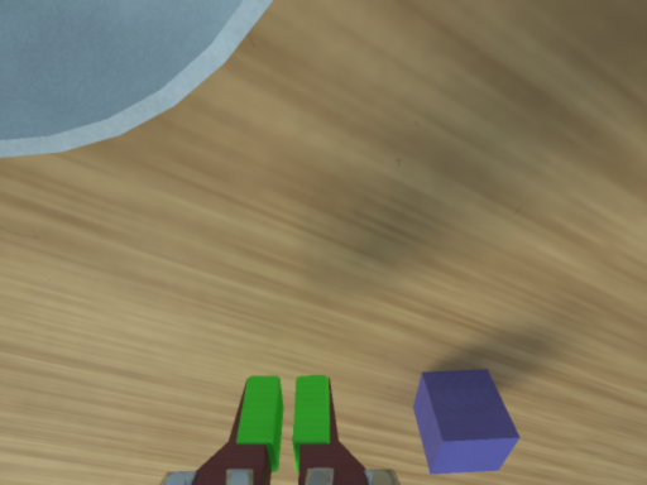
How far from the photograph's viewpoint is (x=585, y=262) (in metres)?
0.123

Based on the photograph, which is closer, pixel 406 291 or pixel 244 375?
pixel 406 291

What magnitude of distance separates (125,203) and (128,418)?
12.4 cm

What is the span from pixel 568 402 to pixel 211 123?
0.210 m

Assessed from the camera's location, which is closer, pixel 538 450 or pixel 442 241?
pixel 442 241

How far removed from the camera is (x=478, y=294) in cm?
13.0

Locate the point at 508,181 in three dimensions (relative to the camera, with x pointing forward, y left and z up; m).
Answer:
(0.103, -0.054, 0.018)

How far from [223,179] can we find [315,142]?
0.028 meters

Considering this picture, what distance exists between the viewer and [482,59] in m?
0.084

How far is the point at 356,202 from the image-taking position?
0.105 m

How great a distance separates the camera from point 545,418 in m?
0.188

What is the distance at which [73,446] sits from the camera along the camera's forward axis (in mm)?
184

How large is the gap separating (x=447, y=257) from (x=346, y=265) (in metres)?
0.034

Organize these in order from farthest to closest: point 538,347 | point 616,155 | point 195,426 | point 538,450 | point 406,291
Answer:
point 538,450, point 195,426, point 538,347, point 406,291, point 616,155

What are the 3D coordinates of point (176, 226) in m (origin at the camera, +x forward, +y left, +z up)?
(0.107, 0.045, 0.005)

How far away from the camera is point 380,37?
0.080 m

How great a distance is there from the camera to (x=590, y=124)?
0.094 m

